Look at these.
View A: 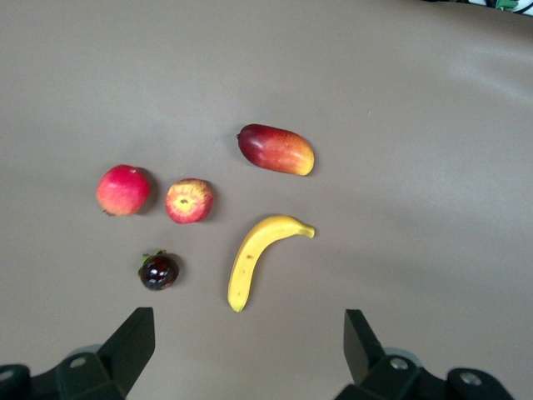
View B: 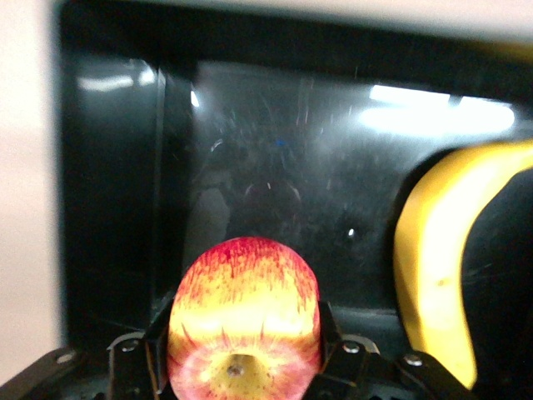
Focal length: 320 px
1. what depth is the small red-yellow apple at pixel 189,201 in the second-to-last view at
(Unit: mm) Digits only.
483
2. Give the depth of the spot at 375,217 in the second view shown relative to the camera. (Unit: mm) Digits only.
236
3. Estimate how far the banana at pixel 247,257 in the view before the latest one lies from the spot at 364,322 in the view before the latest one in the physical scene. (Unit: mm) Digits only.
385
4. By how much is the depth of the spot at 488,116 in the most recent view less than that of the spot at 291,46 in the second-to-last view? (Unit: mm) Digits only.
286
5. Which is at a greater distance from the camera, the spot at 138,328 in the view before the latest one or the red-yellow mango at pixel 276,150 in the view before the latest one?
red-yellow mango at pixel 276,150 in the view before the latest one
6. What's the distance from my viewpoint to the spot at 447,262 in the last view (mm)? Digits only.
201
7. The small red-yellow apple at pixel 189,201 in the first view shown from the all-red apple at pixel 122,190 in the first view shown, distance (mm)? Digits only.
101
